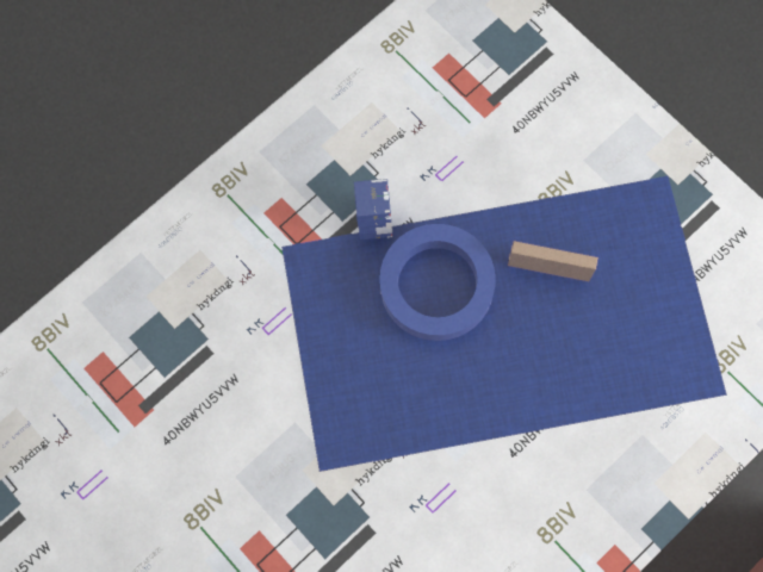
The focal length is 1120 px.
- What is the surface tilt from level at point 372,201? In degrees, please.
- 0 deg
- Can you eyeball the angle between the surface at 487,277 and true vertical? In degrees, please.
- 90 deg
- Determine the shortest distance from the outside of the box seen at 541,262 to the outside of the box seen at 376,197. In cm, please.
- 11.6 cm
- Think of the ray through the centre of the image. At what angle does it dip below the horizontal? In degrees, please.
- 74 deg
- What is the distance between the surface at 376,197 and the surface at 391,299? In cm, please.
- 10.0 cm
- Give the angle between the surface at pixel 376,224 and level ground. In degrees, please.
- 90 deg
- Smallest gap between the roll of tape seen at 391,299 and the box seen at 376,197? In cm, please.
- 1.1 cm
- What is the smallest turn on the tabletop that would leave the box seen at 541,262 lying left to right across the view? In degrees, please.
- 12 deg
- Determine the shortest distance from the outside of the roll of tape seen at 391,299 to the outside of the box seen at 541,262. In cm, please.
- 1.7 cm
